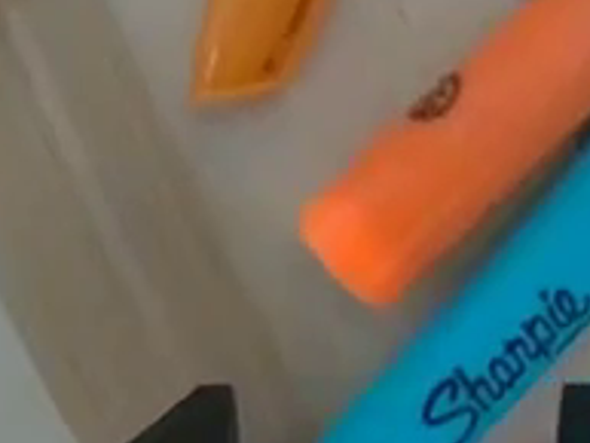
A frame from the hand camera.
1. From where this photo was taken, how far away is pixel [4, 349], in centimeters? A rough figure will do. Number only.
15
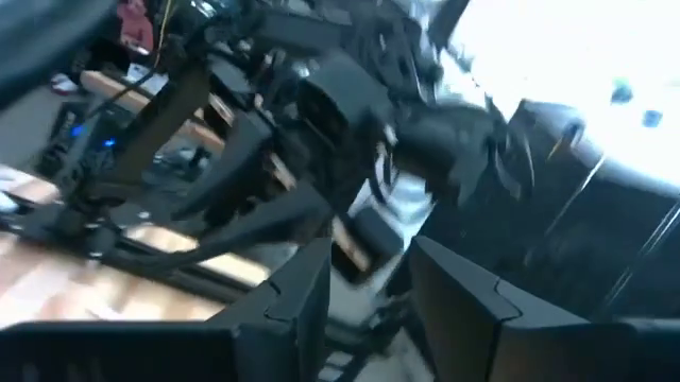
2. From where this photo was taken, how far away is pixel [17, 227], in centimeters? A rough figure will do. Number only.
50
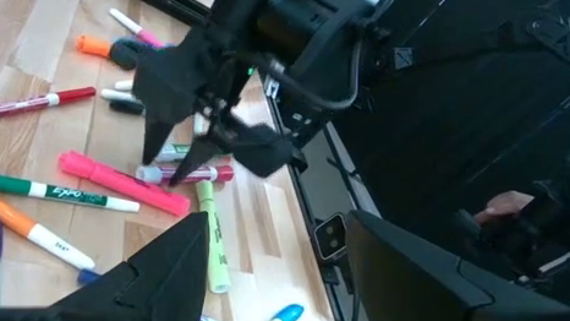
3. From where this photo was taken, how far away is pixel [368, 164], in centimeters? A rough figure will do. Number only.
271
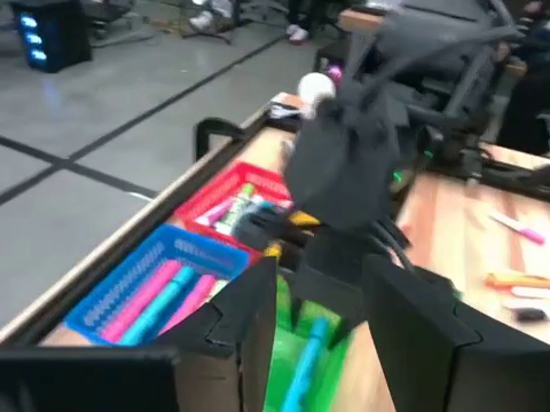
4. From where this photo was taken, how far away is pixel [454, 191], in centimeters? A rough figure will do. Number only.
65
